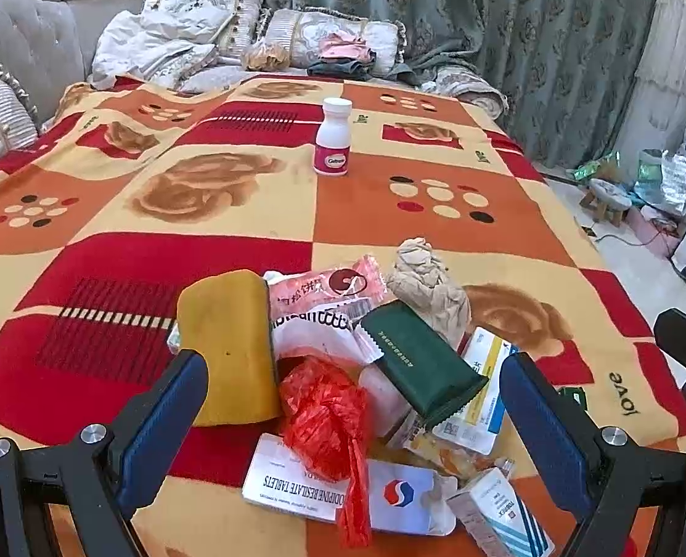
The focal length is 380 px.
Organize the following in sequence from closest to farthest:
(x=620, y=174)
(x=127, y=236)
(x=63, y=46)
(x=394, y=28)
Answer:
(x=127, y=236)
(x=63, y=46)
(x=394, y=28)
(x=620, y=174)

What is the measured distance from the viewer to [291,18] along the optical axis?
4.722ft

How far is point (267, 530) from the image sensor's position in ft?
0.617

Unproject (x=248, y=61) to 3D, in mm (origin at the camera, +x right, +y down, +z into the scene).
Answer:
(-393, -880, 1337)

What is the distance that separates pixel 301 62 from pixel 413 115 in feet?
2.805

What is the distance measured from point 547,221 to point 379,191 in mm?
261

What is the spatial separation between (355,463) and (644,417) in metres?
0.294

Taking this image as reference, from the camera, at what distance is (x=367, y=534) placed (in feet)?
0.488

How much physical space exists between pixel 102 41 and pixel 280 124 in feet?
4.197

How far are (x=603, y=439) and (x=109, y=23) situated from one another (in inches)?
78.87

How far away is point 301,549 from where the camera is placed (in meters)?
0.181

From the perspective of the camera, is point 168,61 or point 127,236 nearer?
point 127,236

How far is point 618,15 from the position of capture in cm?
141.4

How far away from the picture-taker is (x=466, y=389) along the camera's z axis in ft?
0.675

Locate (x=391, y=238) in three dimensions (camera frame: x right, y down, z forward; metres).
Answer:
(0.054, -0.045, 0.427)

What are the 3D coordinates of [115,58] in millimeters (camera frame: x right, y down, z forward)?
(-928, -866, 1135)

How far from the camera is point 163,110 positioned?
2.911ft

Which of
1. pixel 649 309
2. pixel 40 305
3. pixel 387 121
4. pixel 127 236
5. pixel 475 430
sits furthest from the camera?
pixel 649 309

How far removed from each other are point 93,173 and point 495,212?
0.696 m

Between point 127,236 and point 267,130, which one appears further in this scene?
point 267,130

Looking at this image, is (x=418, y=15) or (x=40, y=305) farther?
(x=418, y=15)

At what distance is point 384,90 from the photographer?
0.971m

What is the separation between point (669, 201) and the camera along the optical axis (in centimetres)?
147.1
